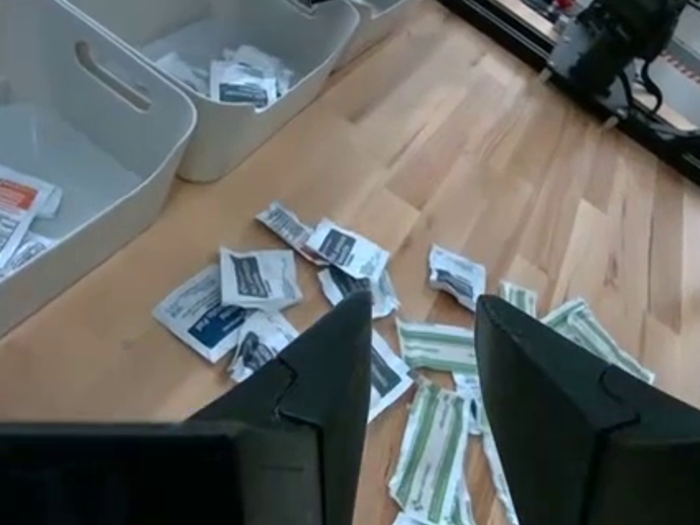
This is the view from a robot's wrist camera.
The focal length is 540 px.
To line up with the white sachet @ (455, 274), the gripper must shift right.
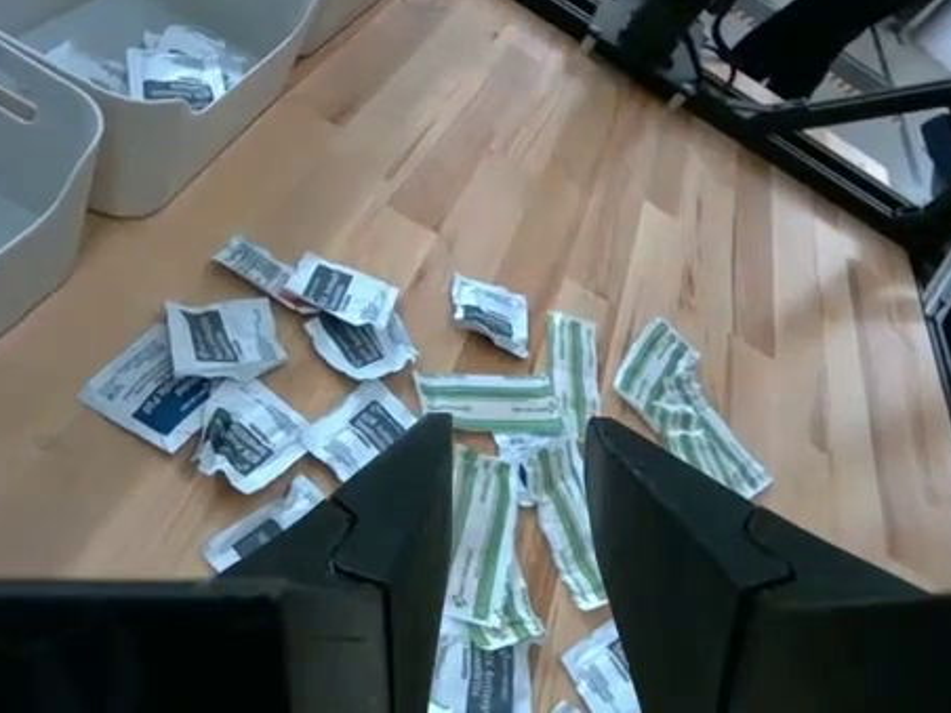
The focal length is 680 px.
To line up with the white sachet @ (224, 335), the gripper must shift left.
